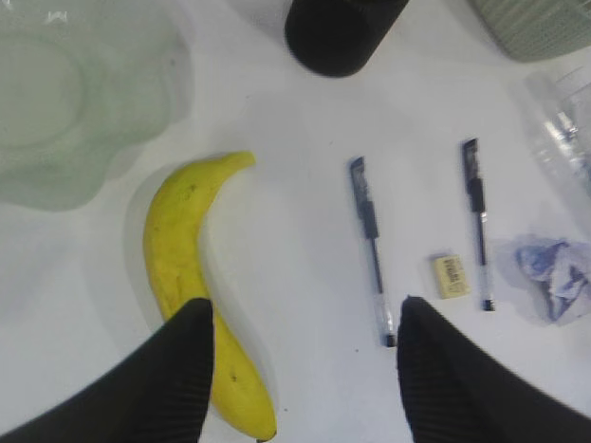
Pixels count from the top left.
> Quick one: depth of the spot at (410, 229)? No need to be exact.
Approx. 38 centimetres.
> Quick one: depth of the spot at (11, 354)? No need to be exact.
Approx. 29 centimetres.
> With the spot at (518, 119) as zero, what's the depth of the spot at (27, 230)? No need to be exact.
Approx. -13 centimetres.
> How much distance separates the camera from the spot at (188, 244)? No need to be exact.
Approx. 29 centimetres.
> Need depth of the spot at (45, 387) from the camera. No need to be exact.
Approx. 29 centimetres.
